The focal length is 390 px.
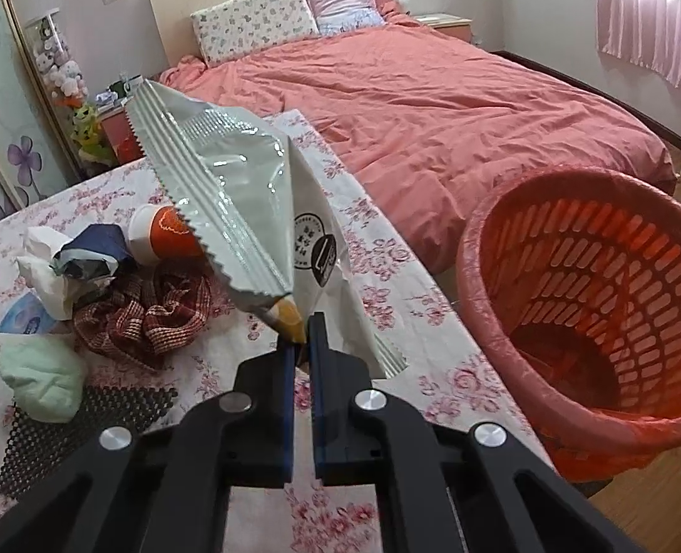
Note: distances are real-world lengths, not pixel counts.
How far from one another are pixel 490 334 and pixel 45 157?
246.7cm

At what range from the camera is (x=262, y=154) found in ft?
0.34

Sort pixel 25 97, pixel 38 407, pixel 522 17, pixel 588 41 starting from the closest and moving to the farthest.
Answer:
pixel 38 407 → pixel 25 97 → pixel 588 41 → pixel 522 17

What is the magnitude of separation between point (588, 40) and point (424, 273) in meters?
2.76

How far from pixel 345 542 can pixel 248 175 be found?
6.36 inches

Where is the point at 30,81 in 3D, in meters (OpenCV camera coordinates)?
(-1.891, -1.159, 1.551)

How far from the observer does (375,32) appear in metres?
1.78

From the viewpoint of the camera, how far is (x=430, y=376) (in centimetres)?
20.5

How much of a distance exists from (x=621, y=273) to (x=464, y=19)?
2.51m

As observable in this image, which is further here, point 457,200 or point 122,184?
point 457,200

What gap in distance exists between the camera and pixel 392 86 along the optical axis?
121.8 cm

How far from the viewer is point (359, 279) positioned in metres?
0.26

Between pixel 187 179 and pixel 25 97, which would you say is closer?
pixel 187 179

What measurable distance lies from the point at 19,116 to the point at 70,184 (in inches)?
24.87

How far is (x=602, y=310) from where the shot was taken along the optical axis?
0.40 m

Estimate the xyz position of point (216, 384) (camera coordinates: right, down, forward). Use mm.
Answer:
(-72, 66, 215)

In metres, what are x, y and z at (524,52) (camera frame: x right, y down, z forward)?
(1.536, -1.720, 2.444)

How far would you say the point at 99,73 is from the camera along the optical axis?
1801 millimetres

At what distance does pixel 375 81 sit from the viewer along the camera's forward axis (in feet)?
4.20

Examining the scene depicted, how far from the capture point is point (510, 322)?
0.45 metres

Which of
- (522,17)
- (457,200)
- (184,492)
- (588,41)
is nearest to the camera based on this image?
(184,492)

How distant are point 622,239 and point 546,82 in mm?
1111

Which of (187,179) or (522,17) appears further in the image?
(522,17)
